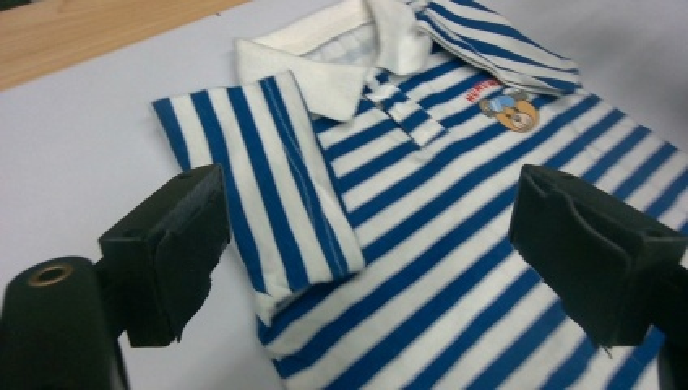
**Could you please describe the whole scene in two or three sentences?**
A blue and white striped garment with a pale collar is laid out on a light, flat surface, with its sleeves folded inward. A small cartoon animal face and some red lettering decorate the chest. Two dark gripper fingers reach in from the left and right sides of the view.

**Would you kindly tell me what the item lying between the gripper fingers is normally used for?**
Wearing as clothing

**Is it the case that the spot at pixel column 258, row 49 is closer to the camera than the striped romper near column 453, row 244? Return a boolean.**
False

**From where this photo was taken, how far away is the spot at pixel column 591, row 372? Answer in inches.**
The distance between the camera and the spot at pixel column 591, row 372 comes out to 6.1 inches.

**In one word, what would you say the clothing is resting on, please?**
Table

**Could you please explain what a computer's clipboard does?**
It temporarily holds copied or cut content so that it can be pasted elsewhere.

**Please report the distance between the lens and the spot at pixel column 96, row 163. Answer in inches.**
The camera depth at the spot at pixel column 96, row 163 is 6.9 inches.

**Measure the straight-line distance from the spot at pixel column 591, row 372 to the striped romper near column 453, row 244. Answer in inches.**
Measured point to point, the spot at pixel column 591, row 372 and the striped romper near column 453, row 244 are 3.2 inches apart.

